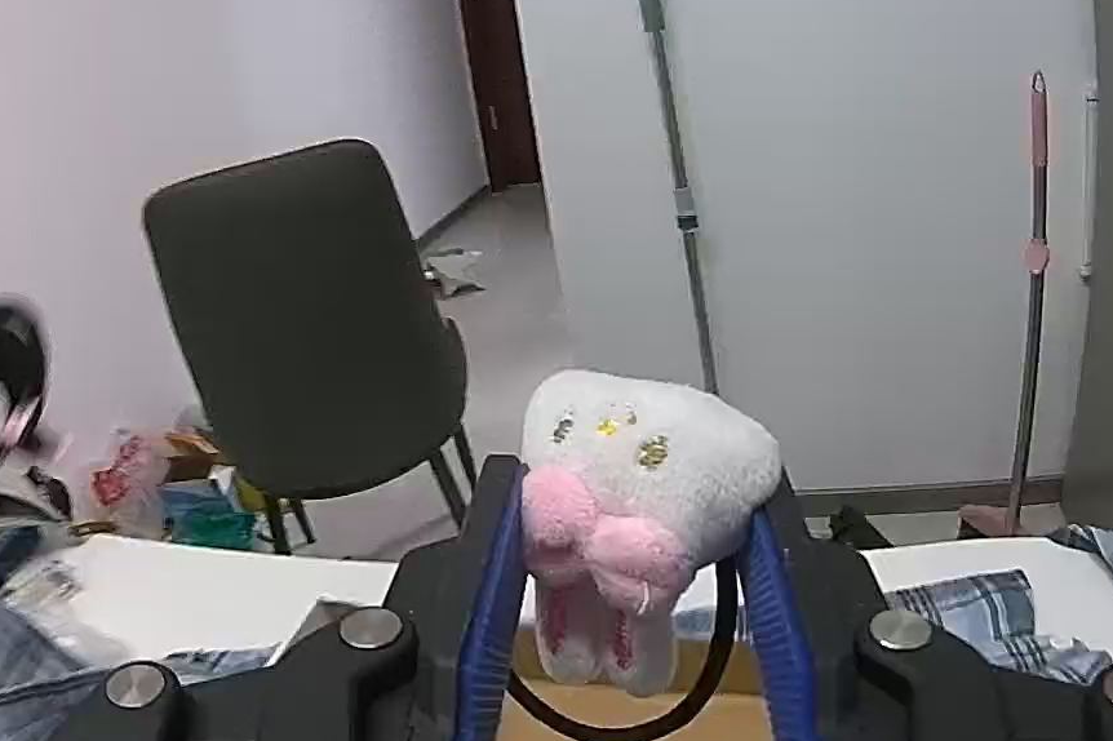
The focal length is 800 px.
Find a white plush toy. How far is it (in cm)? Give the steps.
Position in the image: (643, 475)
Edges: (522, 519), (736, 550)
Size in pixels = √((736 − 522)² + (550 − 519)²) = 216 px
Real size ≈ 3.1 cm
Distance from the camera = focal length × real size / size in pixels = 800 × 3.1 / 216 = 11.5 cm
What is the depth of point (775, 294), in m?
1.39
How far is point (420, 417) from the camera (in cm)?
120.5
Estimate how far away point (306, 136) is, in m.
2.77
